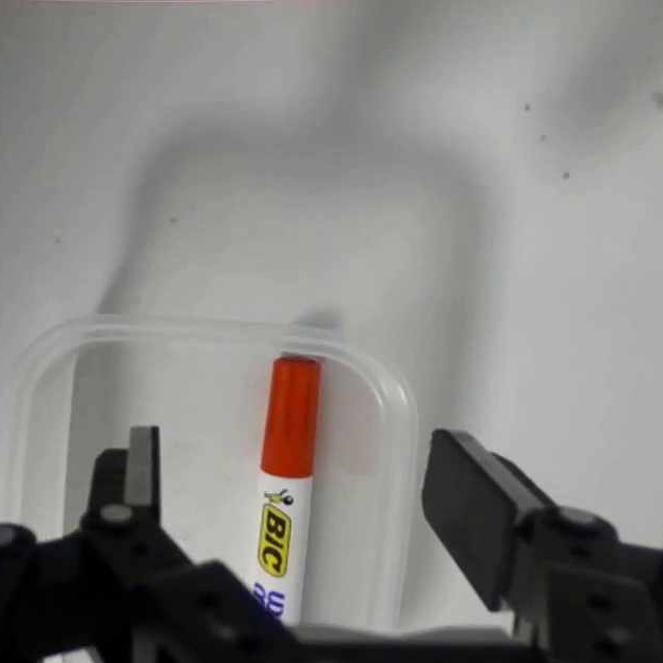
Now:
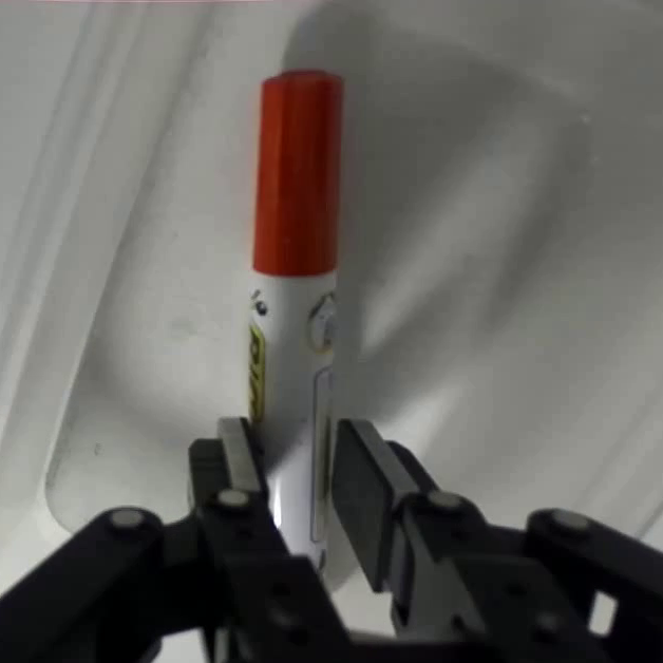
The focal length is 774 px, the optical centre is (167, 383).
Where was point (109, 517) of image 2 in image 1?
on the gripper
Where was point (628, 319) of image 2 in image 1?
hidden
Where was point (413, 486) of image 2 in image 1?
on the gripper
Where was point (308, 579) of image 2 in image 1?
on the gripper
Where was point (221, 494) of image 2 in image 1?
on the gripper
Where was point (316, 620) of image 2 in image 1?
on the gripper
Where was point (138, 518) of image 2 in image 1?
on the gripper
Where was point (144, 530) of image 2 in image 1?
on the gripper
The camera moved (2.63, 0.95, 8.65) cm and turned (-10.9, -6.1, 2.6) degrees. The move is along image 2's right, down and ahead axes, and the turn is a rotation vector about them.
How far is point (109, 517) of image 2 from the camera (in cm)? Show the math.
In image 1: it moves with the camera, so can't triangulate
Depth by eye ~ 12.2 cm
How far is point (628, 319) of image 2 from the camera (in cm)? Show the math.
In image 1: hidden, so can't triangulate
Depth by eye ~ 17.1 cm
